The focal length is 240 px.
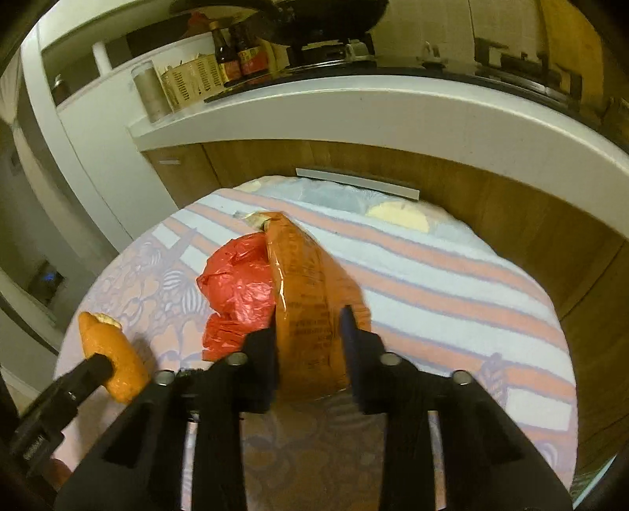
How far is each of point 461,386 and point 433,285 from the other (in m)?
0.097

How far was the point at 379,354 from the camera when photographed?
8.1 centimetres

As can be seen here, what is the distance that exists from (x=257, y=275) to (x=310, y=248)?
0.031m

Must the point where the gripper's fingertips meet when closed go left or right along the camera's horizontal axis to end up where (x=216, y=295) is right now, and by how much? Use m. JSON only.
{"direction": "left", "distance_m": 0.057}

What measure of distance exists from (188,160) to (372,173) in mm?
395

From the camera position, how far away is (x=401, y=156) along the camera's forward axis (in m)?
0.188

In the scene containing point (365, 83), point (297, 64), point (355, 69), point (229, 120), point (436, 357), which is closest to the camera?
point (436, 357)

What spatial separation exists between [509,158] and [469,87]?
78mm

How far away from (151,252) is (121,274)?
2.32 inches

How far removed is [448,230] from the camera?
0.576 ft

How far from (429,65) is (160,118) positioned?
0.665 meters

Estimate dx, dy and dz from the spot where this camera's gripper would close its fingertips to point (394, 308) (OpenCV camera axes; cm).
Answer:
(5.0, -0.3, 1.9)

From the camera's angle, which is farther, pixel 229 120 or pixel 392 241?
pixel 229 120

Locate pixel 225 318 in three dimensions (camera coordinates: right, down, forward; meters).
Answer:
(-0.048, 0.034, 0.123)

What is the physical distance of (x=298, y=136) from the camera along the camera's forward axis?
0.736 ft

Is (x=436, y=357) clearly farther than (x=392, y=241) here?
No

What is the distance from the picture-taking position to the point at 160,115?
497mm

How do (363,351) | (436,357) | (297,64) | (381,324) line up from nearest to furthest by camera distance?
(363,351), (436,357), (381,324), (297,64)

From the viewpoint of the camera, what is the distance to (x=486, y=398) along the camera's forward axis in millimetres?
52

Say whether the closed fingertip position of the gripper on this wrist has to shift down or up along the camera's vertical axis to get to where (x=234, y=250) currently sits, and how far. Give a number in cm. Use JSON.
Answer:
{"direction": "up", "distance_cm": 4.0}

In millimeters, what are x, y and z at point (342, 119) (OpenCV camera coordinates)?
(24, -117, 183)

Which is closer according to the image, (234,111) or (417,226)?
(417,226)

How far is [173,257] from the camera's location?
23.2 cm

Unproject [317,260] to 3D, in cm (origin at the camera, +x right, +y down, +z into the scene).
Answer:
(0.2, 0.2, 12.4)

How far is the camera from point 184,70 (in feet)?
1.563

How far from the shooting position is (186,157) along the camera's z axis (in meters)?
0.420

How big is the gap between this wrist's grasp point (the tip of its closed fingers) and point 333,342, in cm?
2.3
